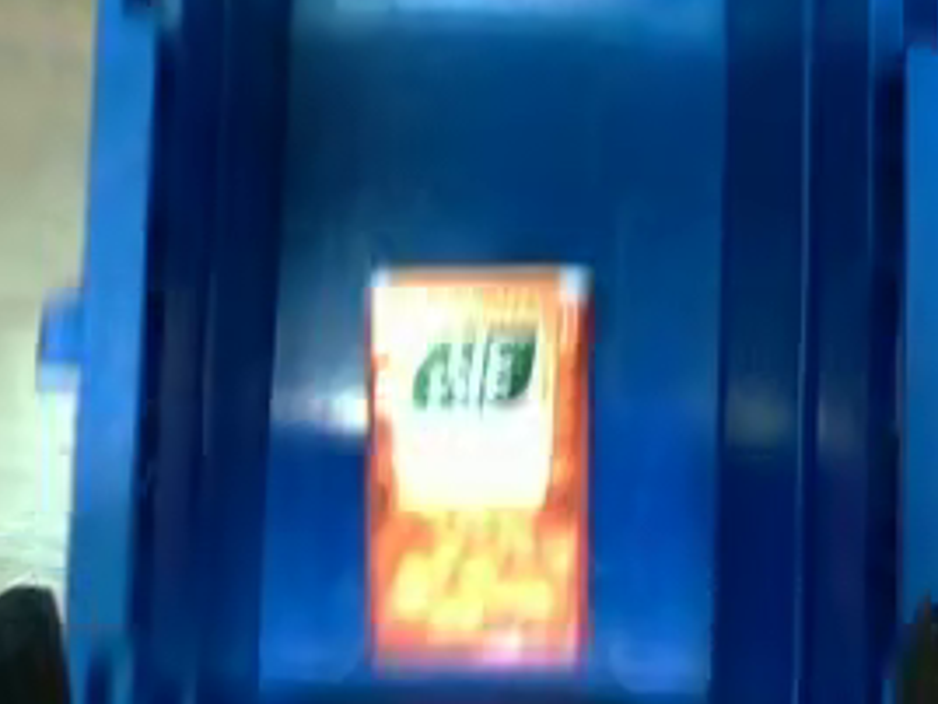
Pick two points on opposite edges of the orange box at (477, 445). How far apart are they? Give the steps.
Actual span ≈ 6.2 cm
Edge pixels: (477, 271), (477, 667)
Span in pixels = 667 - 271 = 396 px
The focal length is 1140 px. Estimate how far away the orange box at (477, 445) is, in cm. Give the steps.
Distance = focal length · actual span / span in pixels = 1140 · 6.2 / 396 = 17.8 cm
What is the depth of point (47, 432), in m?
0.207
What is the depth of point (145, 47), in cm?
12.8
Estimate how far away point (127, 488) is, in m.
0.126
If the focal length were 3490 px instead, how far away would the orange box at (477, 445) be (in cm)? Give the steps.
Distance = focal length · actual span / span in pixels = 3490 · 6.2 / 396 = 54.6 cm
